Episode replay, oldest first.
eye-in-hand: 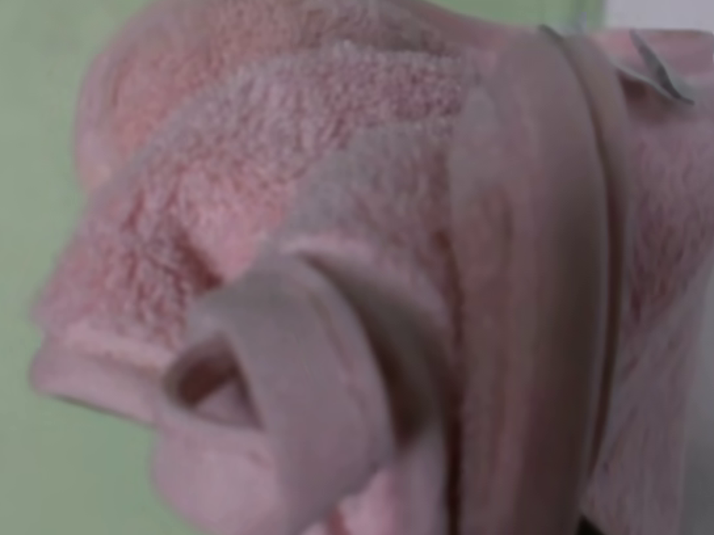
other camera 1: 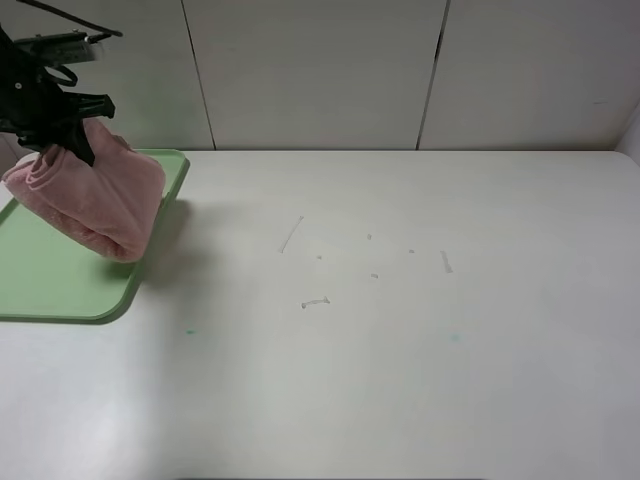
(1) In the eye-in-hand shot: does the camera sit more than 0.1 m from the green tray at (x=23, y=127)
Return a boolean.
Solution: True
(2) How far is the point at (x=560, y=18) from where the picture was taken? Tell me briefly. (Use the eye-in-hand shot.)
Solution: Close to 0.253 m.
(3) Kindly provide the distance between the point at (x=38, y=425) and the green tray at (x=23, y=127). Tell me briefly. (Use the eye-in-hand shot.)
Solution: About 0.094 m apart.
